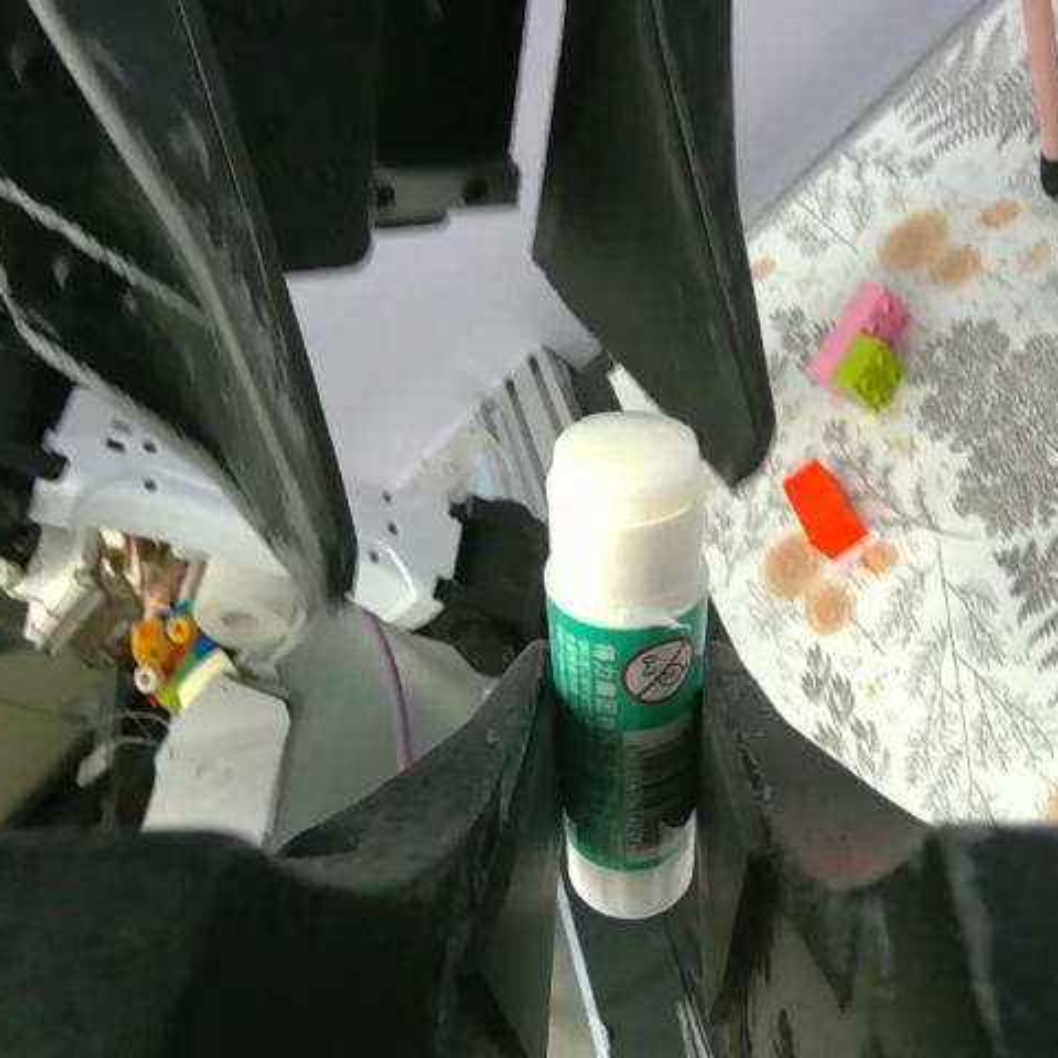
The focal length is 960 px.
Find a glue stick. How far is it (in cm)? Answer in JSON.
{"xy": [629, 578], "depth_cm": 10.5}
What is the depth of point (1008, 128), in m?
0.581
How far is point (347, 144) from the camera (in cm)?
16.3
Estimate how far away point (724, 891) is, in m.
0.089
